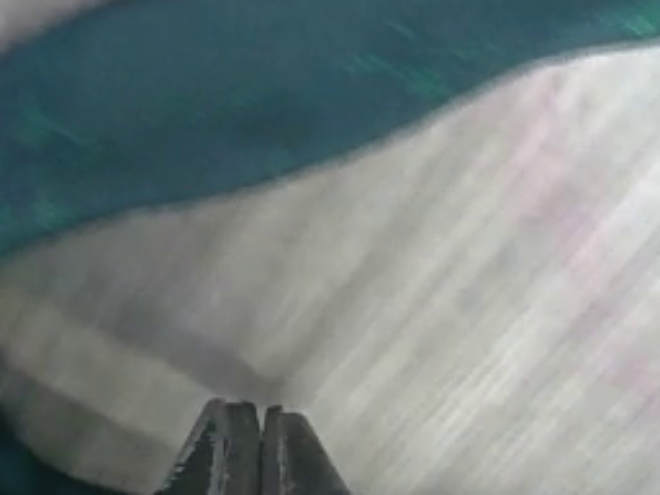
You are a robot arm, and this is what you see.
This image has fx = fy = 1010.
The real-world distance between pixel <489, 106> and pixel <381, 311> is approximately 3 cm.
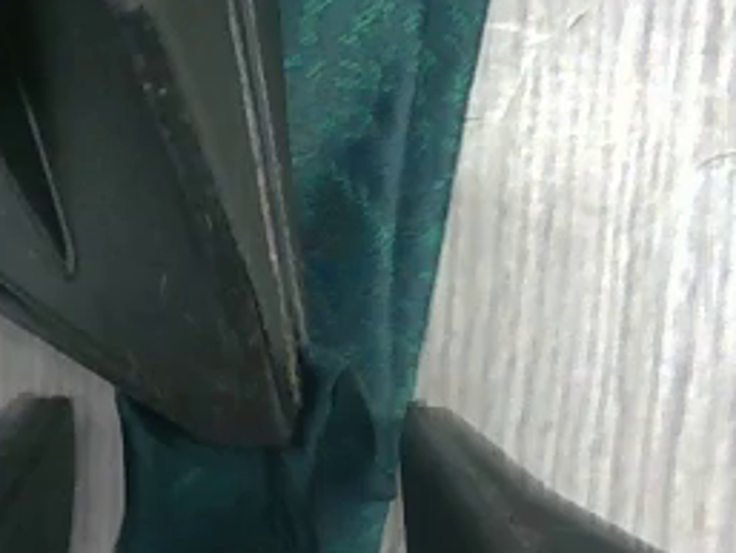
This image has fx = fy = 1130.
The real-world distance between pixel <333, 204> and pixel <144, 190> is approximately 5 cm.
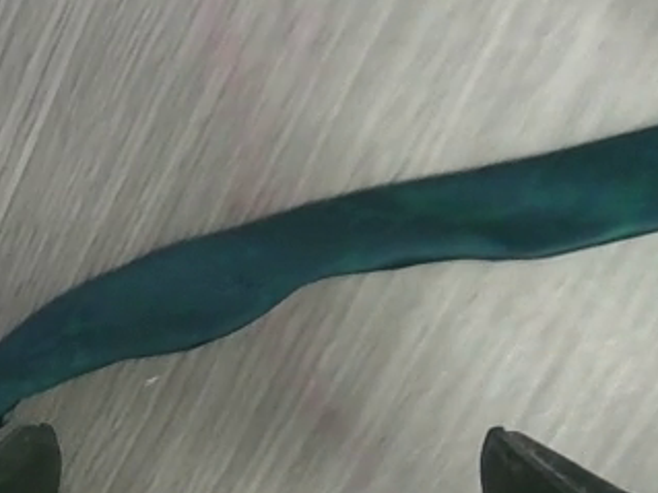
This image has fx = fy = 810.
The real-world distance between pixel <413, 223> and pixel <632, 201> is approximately 6 cm.
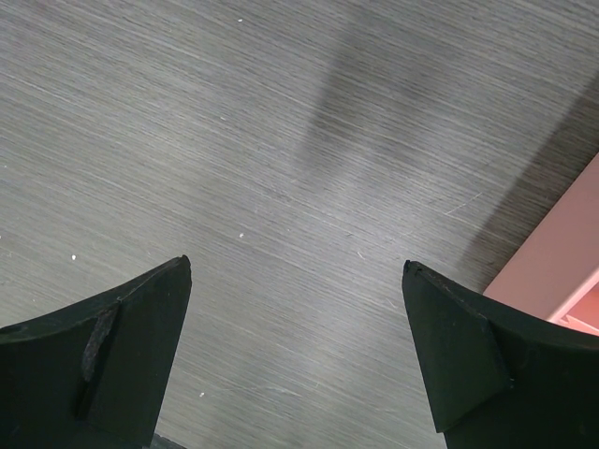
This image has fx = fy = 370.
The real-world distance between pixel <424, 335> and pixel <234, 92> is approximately 20 cm.
